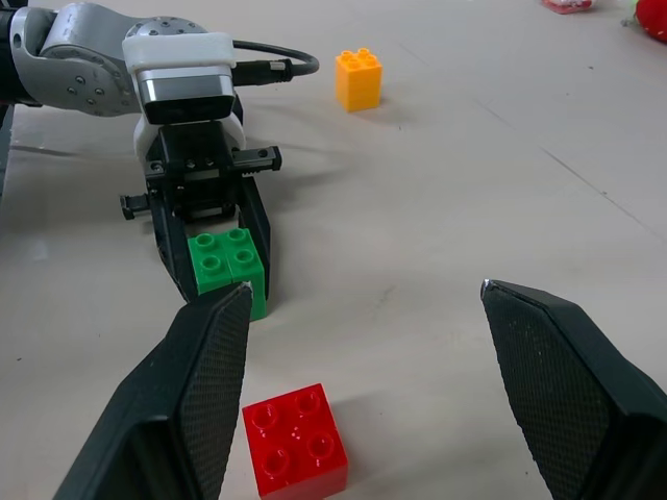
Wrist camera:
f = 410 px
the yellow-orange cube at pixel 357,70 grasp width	38 millimetres.
